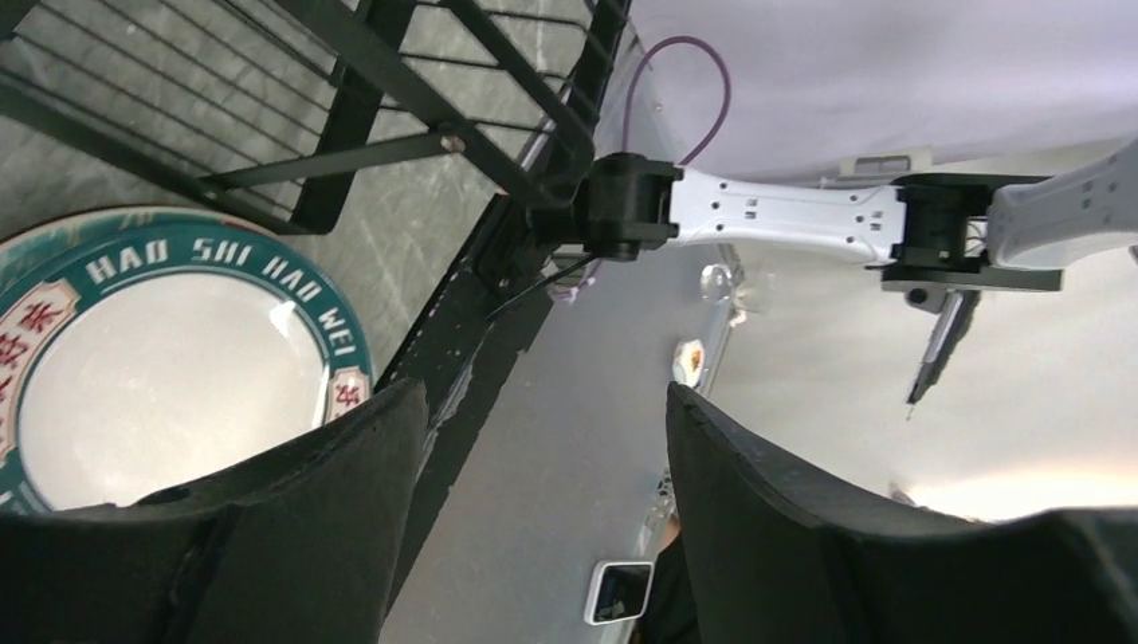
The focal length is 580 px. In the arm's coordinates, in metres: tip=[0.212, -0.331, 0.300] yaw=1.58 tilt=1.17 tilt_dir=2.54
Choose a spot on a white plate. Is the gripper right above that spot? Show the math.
White plate: at (183, 352)
Spot straight below the gripper: (161, 346)
Error right in the image ≈ 0.010 m
Error up in the image ≈ -0.004 m
Image right, in the arm's axes = (cos(yaw), sin(yaw)) = (cos(1.58), sin(1.58)) = (-0.009, 1.000)
Image up, in the arm's axes = (-sin(yaw), cos(yaw)) = (-1.000, -0.009)
Move = error right * image right + error up * image up = 0.010 * (-0.009, 1.000) + (-0.004) * (-1.000, -0.009) = (0.004, 0.010) m
Goal = tip + move = (0.212, -0.331) + (0.004, 0.010) = (0.216, -0.321) m
Distance to move = sqrt(0.004^2 + 0.010^2) = 0.011 m
Lined up (within 0.02 m)? 0.011 < 0.02, so yes
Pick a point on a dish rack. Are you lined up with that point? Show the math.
Dish rack: at (231, 97)
Spot straight below the gripper: (161, 346)
Error right in the image ≈ 0.044 m
Error up in the image ≈ 0.148 m
Image right, in the arm's axes = (cos(yaw), sin(yaw)) = (cos(1.58), sin(1.58)) = (-0.009, 1.000)
Image up, in the arm's axes = (-sin(yaw), cos(yaw)) = (-1.000, -0.009)
Move = error right * image right + error up * image up = 0.044 * (-0.009, 1.000) + 0.148 * (-1.000, -0.009) = (-0.148, 0.043) m
Goal = tip + move = (0.212, -0.331) + (-0.148, 0.043) = (0.064, -0.288) m
Distance to move = sqrt((-0.148)^2 + 0.043^2) = 0.154 m
Lined up (within 0.02 m)? 0.154 >= 0.02, so no
